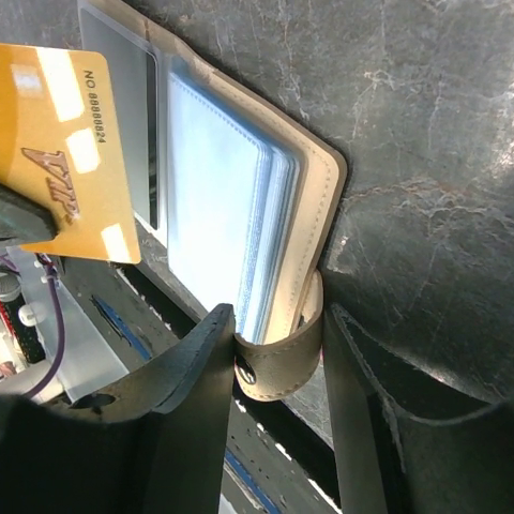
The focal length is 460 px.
### What's the z-distance of the card holder located at x=284, y=359 from the camera in centimetres? Roughly is fine.
~14cm

